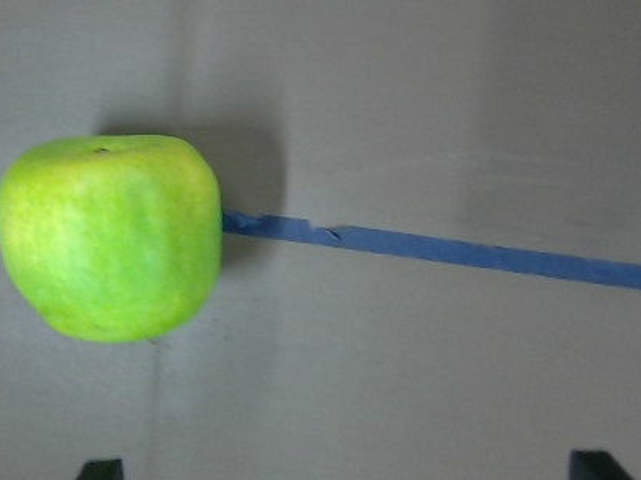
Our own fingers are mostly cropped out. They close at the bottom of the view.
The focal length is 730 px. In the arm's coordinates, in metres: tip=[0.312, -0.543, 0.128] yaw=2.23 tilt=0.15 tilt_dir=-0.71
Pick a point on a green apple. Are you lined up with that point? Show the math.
Green apple: at (108, 220)
Where the gripper would land: (368, 305)
Offset right in the image: about -0.078 m
Offset up in the image: about 0.044 m
Image right, in the arm's axes = (cos(yaw), sin(yaw)) = (cos(2.23), sin(2.23)) = (-0.612, 0.790)
Image up, in the arm's axes = (-sin(yaw), cos(yaw)) = (-0.790, -0.612)
Move = offset right * image right + offset up * image up = -0.078 * (-0.612, 0.790) + 0.044 * (-0.790, -0.612) = (0.013, -0.089) m
Goal = tip + move = (0.312, -0.543) + (0.013, -0.089) = (0.325, -0.632) m
Length of the move = sqrt(0.013^2 + (-0.089)^2) = 0.090 m
Lined up (within 0.02 m)? 0.090 >= 0.02, so no
